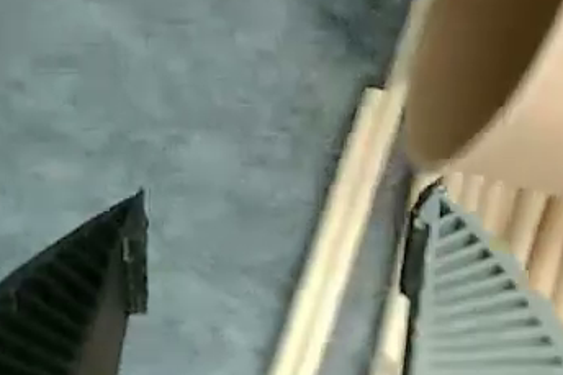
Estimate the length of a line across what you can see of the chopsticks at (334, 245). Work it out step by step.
Actual size ≈ 1.2 cm
Edge pixels: (312, 238), (357, 253)
Size in the image = sqrt((357 - 312)^2 + (253 - 238)^2) = 47 px
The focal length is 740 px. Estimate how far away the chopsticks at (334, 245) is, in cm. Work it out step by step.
Distance = focal length * actual size / size in the image = 740 * 1.2 / 47 = 18.9 cm
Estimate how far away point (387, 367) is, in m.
0.198
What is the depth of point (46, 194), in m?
0.195
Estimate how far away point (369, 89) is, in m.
0.190
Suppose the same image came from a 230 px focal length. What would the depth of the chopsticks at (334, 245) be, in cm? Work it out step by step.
Distance = focal length * actual size / size in the image = 230 * 1.2 / 47 = 5.9 cm
